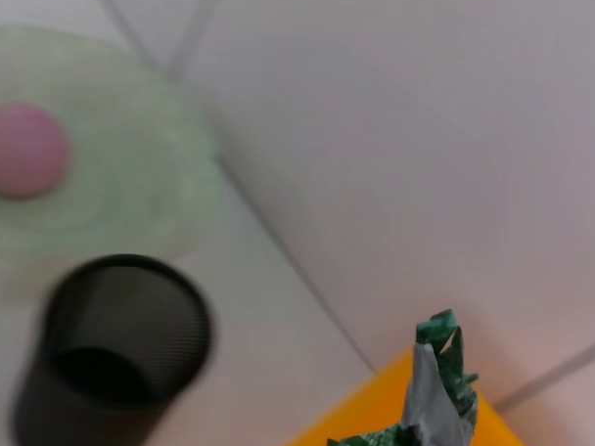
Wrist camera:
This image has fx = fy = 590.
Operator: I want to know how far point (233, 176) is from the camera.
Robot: Roughly 20.2 in from the viewpoint.
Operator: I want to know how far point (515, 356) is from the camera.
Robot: Roughly 15.6 in from the viewpoint.
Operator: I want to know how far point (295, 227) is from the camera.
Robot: Roughly 19.0 in from the viewpoint.
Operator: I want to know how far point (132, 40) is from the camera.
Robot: Roughly 22.0 in from the viewpoint.
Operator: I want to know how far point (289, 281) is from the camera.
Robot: Roughly 18.8 in from the viewpoint.
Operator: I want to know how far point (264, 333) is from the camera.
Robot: Roughly 17.1 in from the viewpoint.
